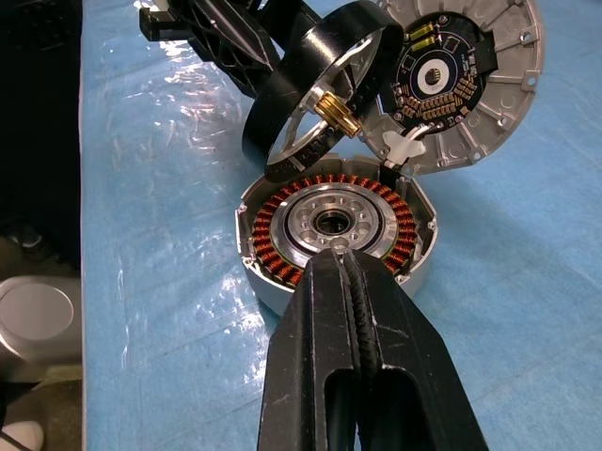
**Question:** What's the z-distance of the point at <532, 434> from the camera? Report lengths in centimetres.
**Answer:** 14.5 centimetres

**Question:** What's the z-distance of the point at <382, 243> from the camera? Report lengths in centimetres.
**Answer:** 16.6 centimetres

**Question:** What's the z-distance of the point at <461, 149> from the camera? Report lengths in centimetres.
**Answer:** 16.9 centimetres

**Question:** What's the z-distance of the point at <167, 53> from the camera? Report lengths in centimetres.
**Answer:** 41.0 centimetres

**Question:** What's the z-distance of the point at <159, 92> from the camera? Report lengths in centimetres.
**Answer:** 35.5 centimetres

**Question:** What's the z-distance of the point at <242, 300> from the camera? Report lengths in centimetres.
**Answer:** 19.7 centimetres

